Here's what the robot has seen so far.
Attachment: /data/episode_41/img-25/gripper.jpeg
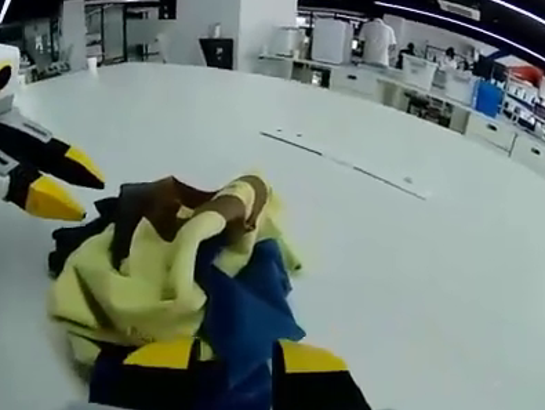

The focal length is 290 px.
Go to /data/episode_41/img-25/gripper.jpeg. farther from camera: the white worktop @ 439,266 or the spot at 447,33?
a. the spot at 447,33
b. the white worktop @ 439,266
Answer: a. the spot at 447,33
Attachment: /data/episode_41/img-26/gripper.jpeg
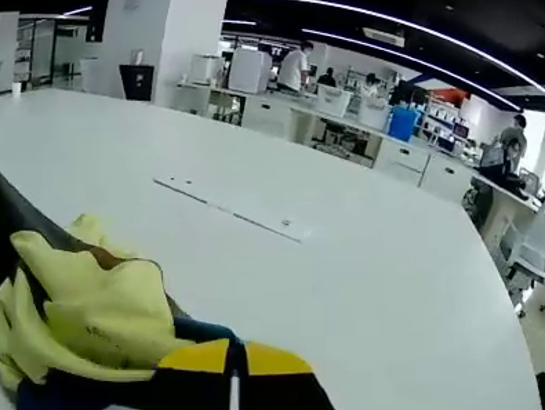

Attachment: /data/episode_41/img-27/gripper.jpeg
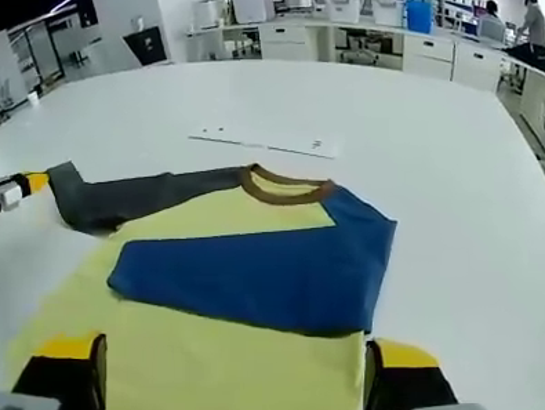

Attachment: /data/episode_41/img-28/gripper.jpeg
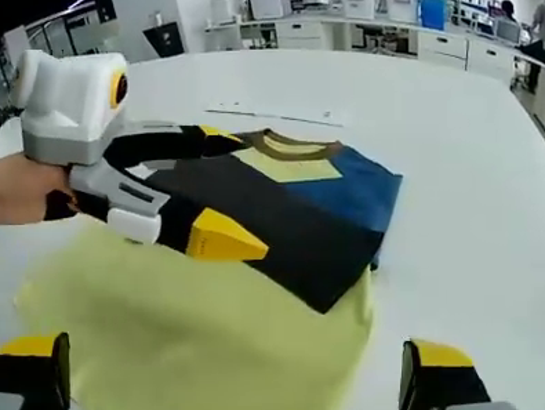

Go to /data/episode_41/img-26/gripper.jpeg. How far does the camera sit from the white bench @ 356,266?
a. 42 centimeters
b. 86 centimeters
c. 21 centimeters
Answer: a. 42 centimeters
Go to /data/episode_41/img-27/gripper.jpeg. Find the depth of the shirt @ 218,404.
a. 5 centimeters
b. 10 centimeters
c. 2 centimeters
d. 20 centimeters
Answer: d. 20 centimeters
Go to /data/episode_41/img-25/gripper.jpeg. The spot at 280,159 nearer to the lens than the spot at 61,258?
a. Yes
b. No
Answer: b. No
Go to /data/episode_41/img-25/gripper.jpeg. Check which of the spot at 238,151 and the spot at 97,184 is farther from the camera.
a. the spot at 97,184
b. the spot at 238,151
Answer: b. the spot at 238,151
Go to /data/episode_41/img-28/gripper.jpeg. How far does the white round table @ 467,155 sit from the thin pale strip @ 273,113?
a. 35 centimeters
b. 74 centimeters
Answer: a. 35 centimeters
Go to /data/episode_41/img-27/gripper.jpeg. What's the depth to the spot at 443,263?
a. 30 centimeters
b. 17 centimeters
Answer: a. 30 centimeters
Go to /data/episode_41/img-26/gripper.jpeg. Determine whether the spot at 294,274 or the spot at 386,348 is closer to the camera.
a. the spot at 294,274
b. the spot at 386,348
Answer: b. the spot at 386,348
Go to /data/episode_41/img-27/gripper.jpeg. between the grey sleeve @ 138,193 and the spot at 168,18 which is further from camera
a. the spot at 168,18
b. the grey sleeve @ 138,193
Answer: a. the spot at 168,18
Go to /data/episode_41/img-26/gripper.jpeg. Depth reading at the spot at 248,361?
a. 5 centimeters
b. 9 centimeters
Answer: b. 9 centimeters
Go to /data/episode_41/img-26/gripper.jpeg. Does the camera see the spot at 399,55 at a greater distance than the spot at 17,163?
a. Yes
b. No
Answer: a. Yes
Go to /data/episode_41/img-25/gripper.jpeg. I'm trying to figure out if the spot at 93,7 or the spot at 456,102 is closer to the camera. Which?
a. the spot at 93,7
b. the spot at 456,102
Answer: b. the spot at 456,102
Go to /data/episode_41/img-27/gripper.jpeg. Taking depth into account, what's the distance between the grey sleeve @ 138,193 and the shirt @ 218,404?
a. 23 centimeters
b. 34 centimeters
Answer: b. 34 centimeters
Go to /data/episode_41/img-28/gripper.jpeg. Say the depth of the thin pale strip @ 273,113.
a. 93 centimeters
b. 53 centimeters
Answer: b. 53 centimeters
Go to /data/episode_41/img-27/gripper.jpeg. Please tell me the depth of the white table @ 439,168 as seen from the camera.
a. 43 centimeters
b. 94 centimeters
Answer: a. 43 centimeters
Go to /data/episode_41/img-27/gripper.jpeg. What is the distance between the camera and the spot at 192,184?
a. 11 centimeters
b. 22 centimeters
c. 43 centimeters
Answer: c. 43 centimeters
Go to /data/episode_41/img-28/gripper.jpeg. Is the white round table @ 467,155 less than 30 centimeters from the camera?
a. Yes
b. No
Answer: b. No
